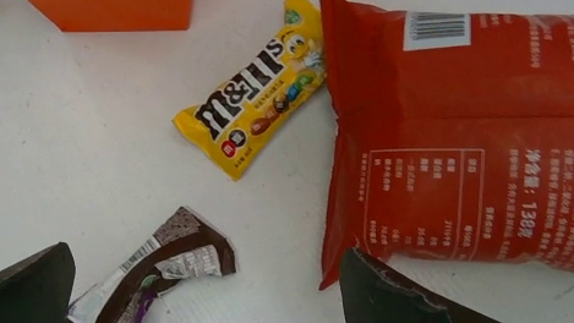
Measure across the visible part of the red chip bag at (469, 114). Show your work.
True span ≈ 13.0 cm
Edges: (469, 15), (469, 259)
Span in pixels = 259 - 15 = 244 px
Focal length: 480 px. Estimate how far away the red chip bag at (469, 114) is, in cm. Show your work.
Depth = focal length · true span / span in pixels = 480 · 13.0 / 244 = 25.6 cm
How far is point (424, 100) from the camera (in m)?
0.250
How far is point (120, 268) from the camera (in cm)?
32.2
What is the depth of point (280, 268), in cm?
33.3
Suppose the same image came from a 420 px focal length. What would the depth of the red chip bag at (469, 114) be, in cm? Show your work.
Depth = focal length · true span / span in pixels = 420 · 13.0 / 244 = 22.4 cm
